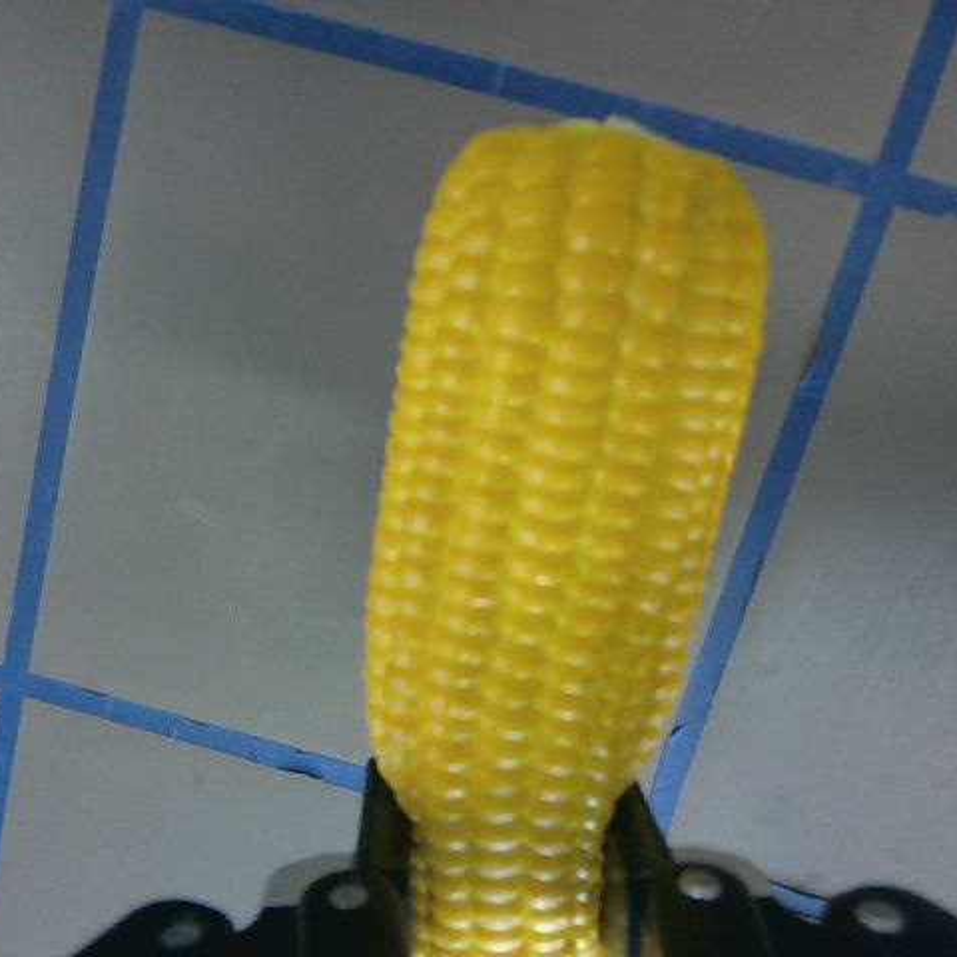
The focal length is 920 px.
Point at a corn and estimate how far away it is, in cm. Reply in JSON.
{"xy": [583, 339], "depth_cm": 11.5}
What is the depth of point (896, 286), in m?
0.29
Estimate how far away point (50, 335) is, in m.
0.33
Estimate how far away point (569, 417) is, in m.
0.12
